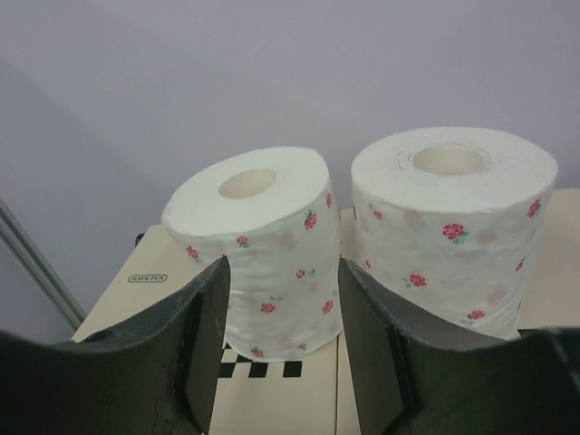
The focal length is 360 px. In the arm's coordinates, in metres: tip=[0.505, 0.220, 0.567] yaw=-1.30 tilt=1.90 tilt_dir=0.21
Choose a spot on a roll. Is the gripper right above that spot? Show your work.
Roll: pixel (449, 199)
Spot straight below the gripper: (320, 419)
Gap right in the image ~ 0.082 m
Gap up in the image ~ 0.034 m
Image right, in the arm's axes = (cos(yaw), sin(yaw)) = (cos(-1.30), sin(-1.30)) = (0.267, -0.964)
Image up, in the arm's axes = (-sin(yaw), cos(yaw)) = (0.964, 0.267)
Move = gap right * image right + gap up * image up = 0.082 * (0.267, -0.964) + 0.034 * (0.964, 0.267) = (0.055, -0.070) m
New position = tip + move = (0.505, 0.220) + (0.055, -0.070) = (0.560, 0.150) m
Length of the move = sqrt(0.055**2 + (-0.070)**2) = 0.089 m
Lined up (within 0.02 m)? 0.089 >= 0.02, so no
